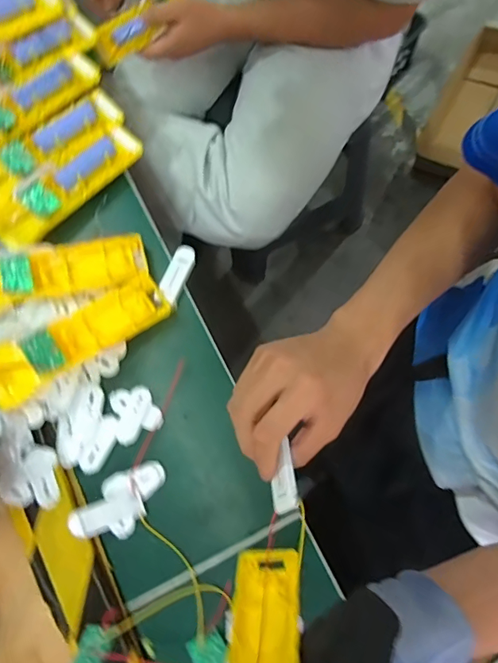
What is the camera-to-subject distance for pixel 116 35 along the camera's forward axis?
0.612 m

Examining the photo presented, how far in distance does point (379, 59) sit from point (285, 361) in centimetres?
58.6

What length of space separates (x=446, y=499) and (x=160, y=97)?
689 mm

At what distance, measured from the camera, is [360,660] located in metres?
0.226

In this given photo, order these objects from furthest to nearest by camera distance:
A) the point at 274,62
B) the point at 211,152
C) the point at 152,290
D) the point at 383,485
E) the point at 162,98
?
the point at 162,98, the point at 274,62, the point at 211,152, the point at 383,485, the point at 152,290

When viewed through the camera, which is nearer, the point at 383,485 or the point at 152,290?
the point at 152,290

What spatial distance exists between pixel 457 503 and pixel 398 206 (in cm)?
97.4

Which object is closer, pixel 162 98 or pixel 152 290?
pixel 152 290

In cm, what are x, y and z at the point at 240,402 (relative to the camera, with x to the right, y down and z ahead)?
(-0.6, 5.0, 31.8)

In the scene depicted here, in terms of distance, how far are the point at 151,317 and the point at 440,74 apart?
1406mm

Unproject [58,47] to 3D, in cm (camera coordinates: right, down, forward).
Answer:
(-19.7, -29.4, 48.7)

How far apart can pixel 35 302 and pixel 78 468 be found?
15.4 centimetres

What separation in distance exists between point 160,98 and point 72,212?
367mm

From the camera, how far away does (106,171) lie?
454 mm

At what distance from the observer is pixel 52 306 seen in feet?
1.370

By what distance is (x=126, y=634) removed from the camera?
13.72 inches

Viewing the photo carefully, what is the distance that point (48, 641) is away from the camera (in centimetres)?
34.6

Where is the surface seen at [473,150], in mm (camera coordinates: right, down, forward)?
(164, -132, 334)

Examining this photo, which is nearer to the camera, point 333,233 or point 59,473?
point 59,473

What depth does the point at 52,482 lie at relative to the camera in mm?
376

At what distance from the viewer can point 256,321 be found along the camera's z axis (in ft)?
3.964

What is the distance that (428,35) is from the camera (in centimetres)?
140.4

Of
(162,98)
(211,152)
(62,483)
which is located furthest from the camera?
(162,98)
